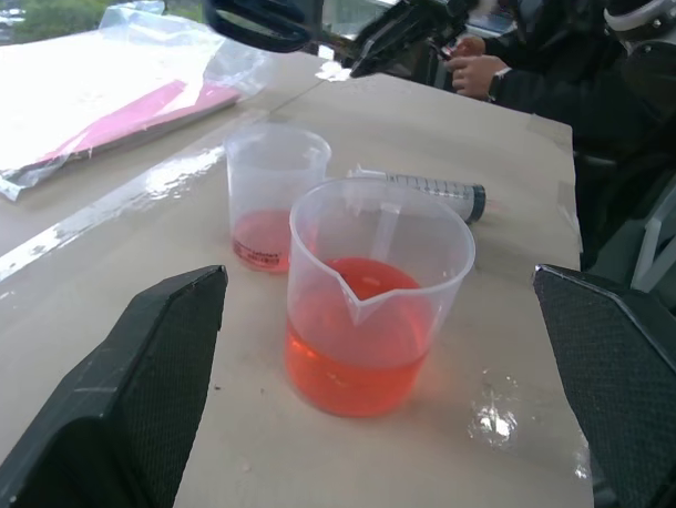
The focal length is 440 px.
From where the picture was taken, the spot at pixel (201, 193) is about 40cm away.
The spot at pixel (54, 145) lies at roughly 37cm from the camera.
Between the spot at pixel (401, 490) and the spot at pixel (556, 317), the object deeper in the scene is the spot at pixel (401, 490).
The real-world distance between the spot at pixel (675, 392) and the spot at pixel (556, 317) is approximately 3cm.
